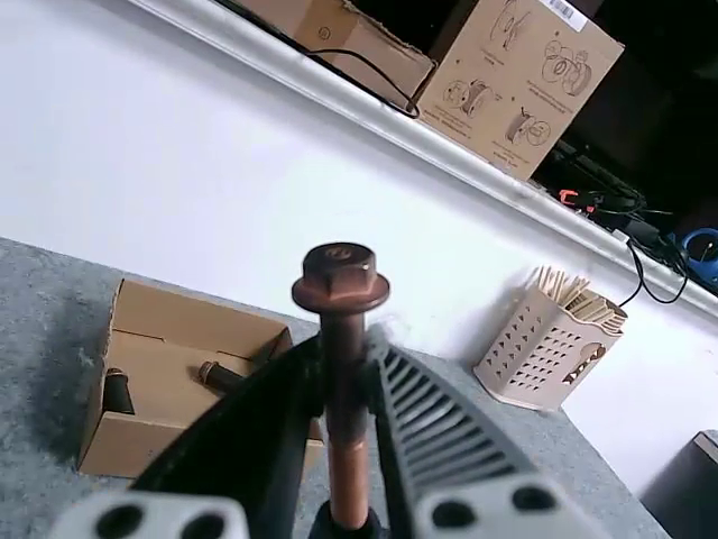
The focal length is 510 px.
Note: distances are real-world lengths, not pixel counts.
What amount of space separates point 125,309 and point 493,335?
508 millimetres

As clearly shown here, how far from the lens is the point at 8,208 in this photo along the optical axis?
0.452 m

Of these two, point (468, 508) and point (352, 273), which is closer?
point (468, 508)

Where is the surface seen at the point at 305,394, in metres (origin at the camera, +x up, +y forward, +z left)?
(-0.027, 0.110, 0.012)

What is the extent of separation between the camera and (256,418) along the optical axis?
100 millimetres

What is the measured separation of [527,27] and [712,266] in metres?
0.508

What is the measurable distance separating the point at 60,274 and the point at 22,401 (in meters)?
0.160

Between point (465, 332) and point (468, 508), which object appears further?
point (465, 332)

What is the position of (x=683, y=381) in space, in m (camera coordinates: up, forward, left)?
(-0.197, 0.906, -0.579)

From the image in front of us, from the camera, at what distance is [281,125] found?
1.627ft

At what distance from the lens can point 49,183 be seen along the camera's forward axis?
1.488 feet

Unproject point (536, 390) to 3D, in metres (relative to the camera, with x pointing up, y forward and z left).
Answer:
(-0.170, 0.722, -0.252)

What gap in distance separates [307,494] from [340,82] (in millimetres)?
357

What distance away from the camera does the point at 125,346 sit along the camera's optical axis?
417 mm

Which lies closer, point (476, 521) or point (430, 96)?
point (476, 521)

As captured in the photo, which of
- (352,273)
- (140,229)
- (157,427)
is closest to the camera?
(352,273)

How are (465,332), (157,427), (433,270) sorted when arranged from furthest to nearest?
(465,332)
(433,270)
(157,427)

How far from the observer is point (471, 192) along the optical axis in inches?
24.02

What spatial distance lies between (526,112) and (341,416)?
0.541 meters

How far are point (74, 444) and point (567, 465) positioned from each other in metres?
0.561

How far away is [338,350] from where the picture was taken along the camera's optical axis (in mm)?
114

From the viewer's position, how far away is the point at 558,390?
736mm

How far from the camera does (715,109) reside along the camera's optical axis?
2.602 feet
